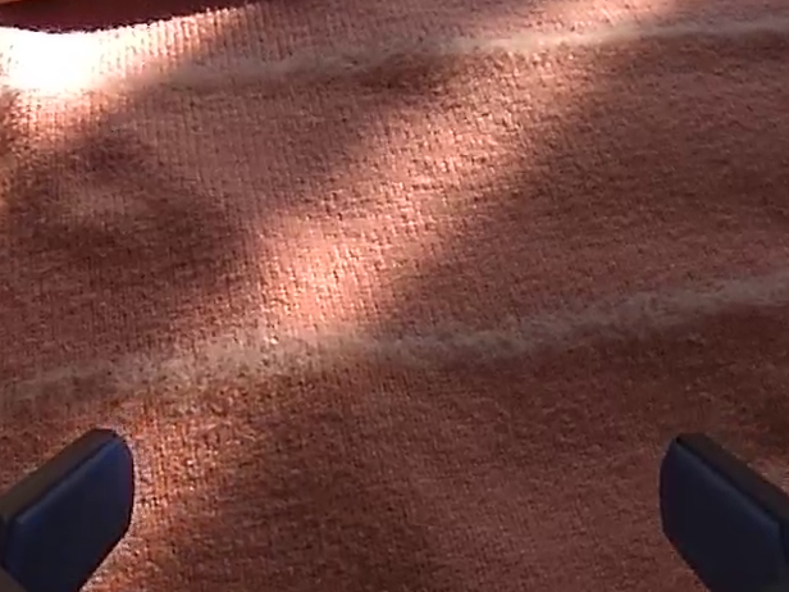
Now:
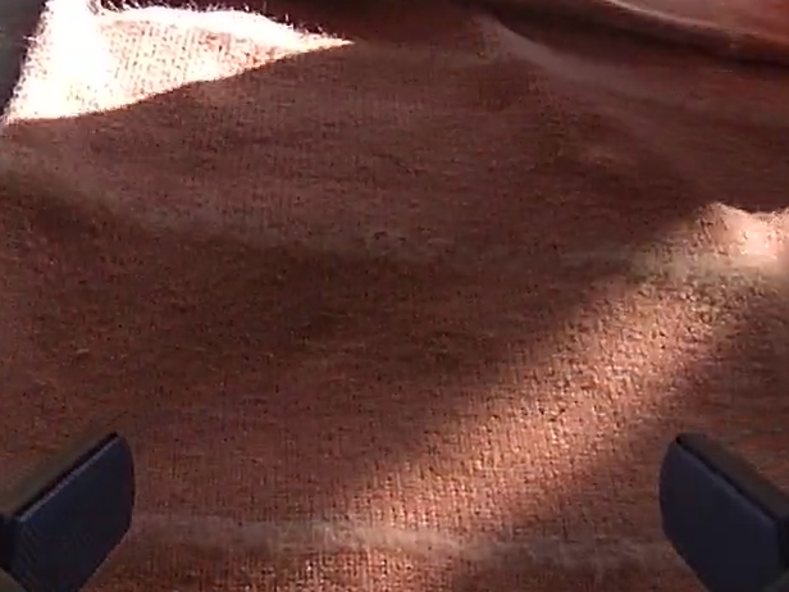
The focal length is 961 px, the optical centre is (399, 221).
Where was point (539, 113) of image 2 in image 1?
[32, 161]
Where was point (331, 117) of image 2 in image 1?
out of view
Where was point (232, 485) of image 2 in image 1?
out of view
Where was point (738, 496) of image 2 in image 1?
on the gripper
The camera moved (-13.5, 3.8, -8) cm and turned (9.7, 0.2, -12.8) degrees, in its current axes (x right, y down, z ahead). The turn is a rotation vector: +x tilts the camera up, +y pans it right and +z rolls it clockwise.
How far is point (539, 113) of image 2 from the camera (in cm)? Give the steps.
In image 1: (32, 161)
Lens distortion: too large to triangulate
Depth: about 30.5 cm
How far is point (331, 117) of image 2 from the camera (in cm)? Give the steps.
In image 1: out of view, so can't triangulate
Depth: about 28.9 cm
